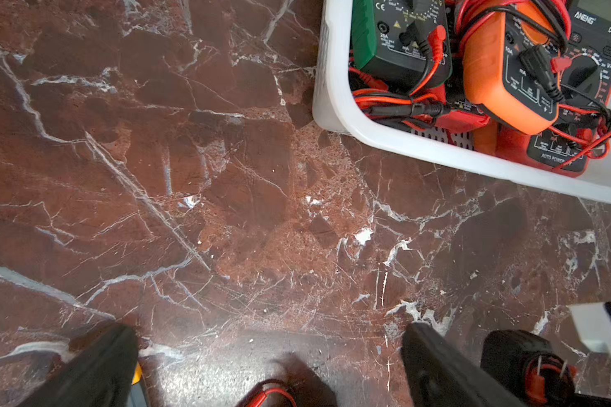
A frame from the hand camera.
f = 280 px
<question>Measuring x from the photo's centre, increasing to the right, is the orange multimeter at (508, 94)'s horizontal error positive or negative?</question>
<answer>positive</answer>
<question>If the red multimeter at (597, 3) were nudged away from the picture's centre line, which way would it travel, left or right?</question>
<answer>right</answer>
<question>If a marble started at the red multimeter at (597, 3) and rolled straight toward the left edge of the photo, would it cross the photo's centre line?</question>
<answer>yes</answer>
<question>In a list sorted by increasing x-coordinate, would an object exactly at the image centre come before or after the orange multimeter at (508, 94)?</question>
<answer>before</answer>
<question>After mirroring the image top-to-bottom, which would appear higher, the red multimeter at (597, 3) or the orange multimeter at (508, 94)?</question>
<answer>the orange multimeter</answer>
